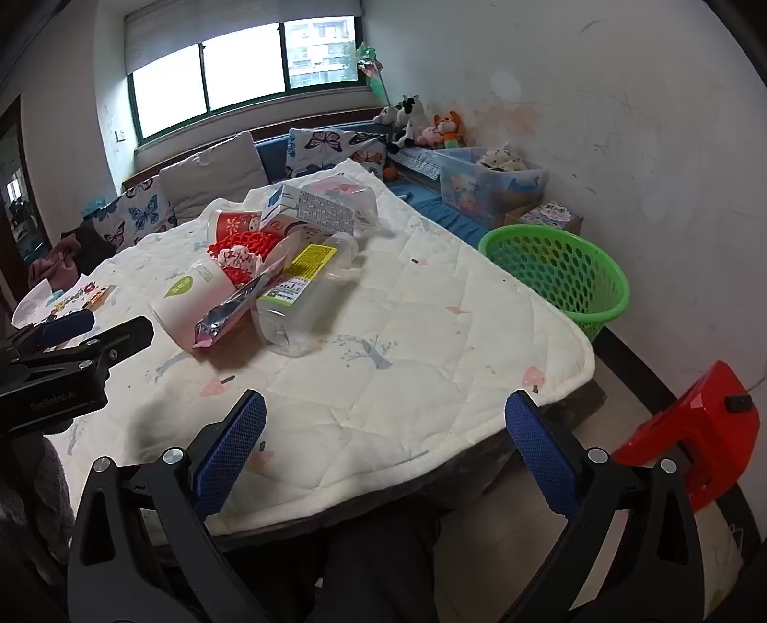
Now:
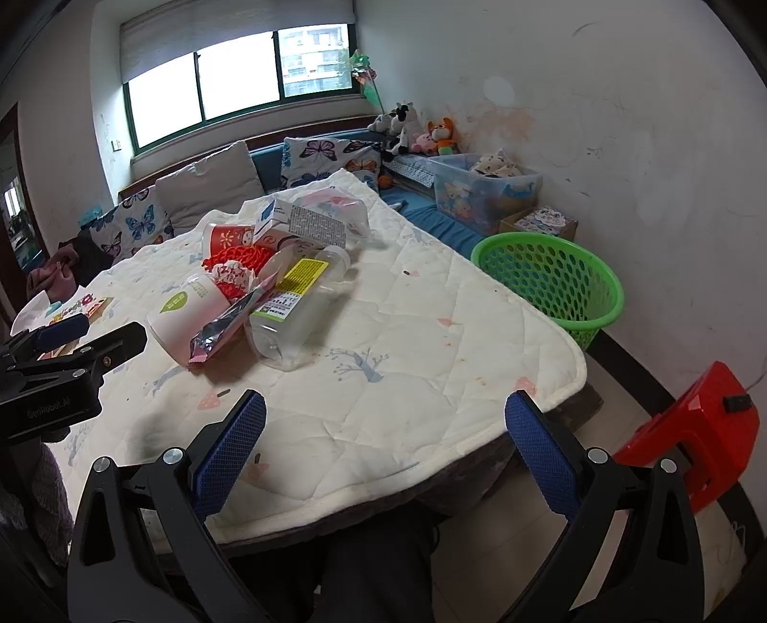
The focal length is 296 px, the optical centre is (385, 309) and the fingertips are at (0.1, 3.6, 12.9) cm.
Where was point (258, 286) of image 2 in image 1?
[265, 270]
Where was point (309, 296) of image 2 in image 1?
[317, 282]
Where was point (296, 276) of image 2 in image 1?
[303, 261]
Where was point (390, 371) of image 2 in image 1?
[399, 358]
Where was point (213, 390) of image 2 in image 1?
[217, 377]
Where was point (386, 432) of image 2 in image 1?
[394, 419]
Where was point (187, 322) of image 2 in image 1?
[192, 306]
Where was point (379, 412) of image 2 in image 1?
[387, 399]
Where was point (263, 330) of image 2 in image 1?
[270, 315]
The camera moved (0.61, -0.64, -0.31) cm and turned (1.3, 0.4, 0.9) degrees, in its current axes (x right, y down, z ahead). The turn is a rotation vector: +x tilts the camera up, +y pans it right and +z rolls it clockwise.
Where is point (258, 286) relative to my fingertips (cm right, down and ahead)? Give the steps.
In image 1: (265, 270)
Lens distortion: small
Corrected for the turn = (265, 270) rotated by (-1.3, -0.4, -0.9) degrees = (262, 279)
Parallax in y = 279 - 286 = -7 px, too small to triangulate
Estimated depth ≈ 24.0 cm
Right of the camera ≈ -11.1 cm
Down from the camera ≈ -2.0 cm
From the fingertips = (right, down, depth) - fingertips = (-11.1, -2.0, 24.0) - (0.1, 3.6, 12.9) = (-11.2, -5.6, 11.1) cm
If I closed now, would that point be between the fingertips? no
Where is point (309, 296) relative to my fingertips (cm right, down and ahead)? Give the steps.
In image 1: (317, 282)
Lens distortion: small
Corrected for the turn = (317, 282) rotated by (-1.3, -0.4, -0.9) degrees = (315, 290)
Parallax in x = 315 - 309 = 6 px, too small to triangulate
Estimated depth ≈ 27.2 cm
Right of the camera ≈ -7.2 cm
Down from the camera ≈ -1.2 cm
From the fingertips = (right, down, depth) - fingertips = (-7.2, -1.2, 27.2) - (0.1, 3.6, 12.9) = (-7.3, -4.8, 14.3) cm
If I closed now, would that point be between the fingertips? no
